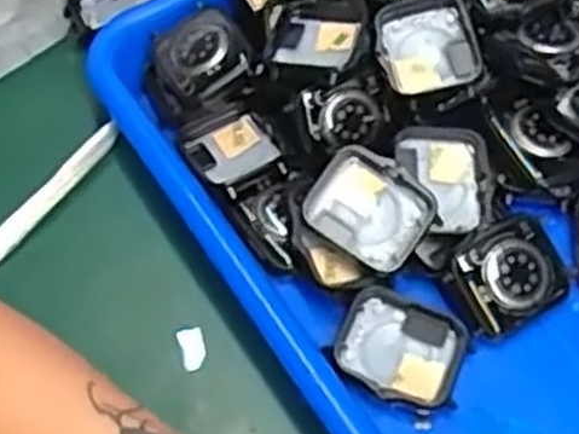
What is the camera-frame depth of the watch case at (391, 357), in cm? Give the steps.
Edges: (340, 324), (457, 377)
Actual size across the view ≈ 4.6 cm
Size in the image = sqrt((457 - 340)^2 + (377 - 324)^2) = 128 px
Focal length ≈ 950 px
Depth = focal length * actual size / size in the image = 950 * 4.6 / 128 = 34.1 cm
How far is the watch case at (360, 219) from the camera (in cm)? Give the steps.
Edges: (319, 175), (419, 243)
Actual size across the view ≈ 4.5 cm
Size in the image = sqrt((419 - 319)^2 + (243 - 175)^2) = 121 px
Depth = focal length * actual size / size in the image = 950 * 4.5 / 121 = 35.3 cm
